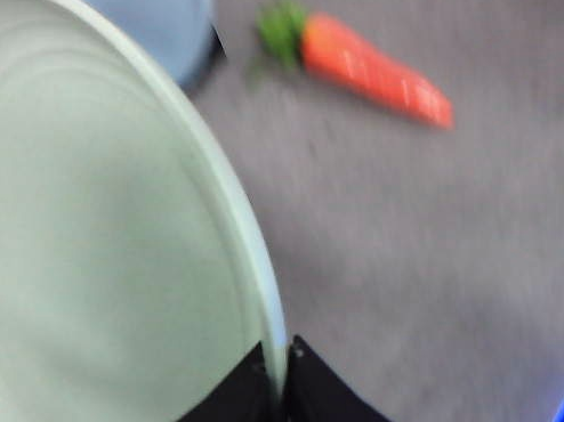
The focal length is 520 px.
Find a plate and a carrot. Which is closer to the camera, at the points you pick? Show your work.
Plate: pixel (94, 282), depth ≈ 17.4 cm
Carrot: pixel (316, 42), depth ≈ 42.8 cm
Comparison: 17.4 < 42.8
Answer: plate
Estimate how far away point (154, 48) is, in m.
0.436
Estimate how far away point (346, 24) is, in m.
0.473
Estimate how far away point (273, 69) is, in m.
0.472
